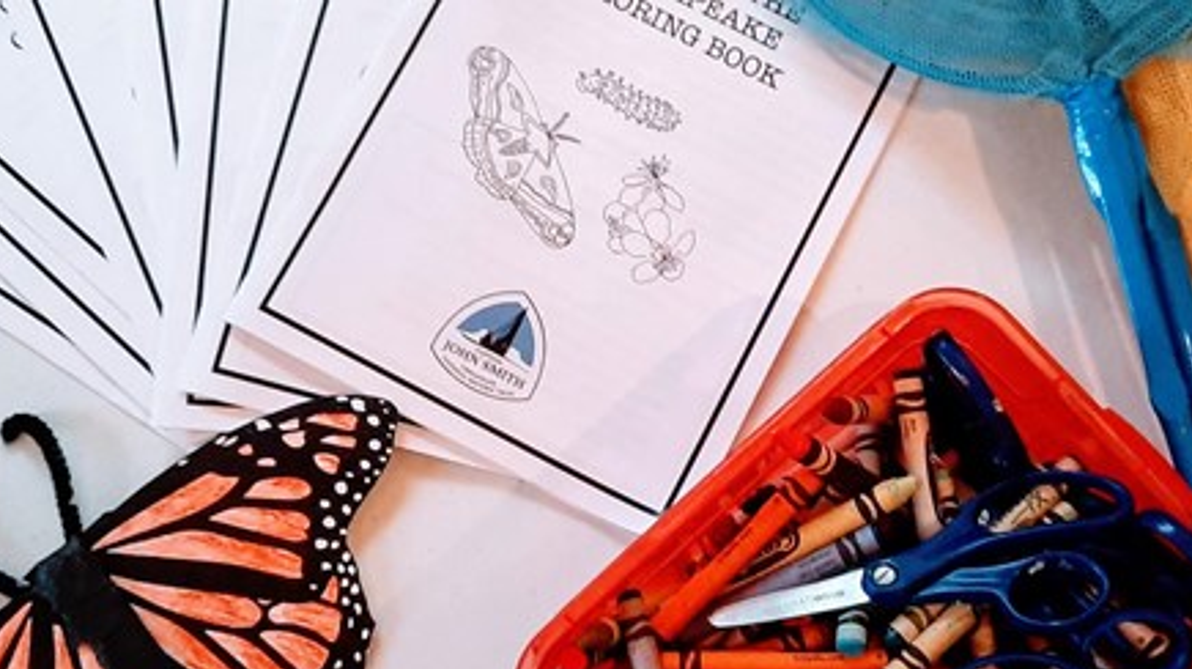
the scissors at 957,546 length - 131 mm
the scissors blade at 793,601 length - 48 mm
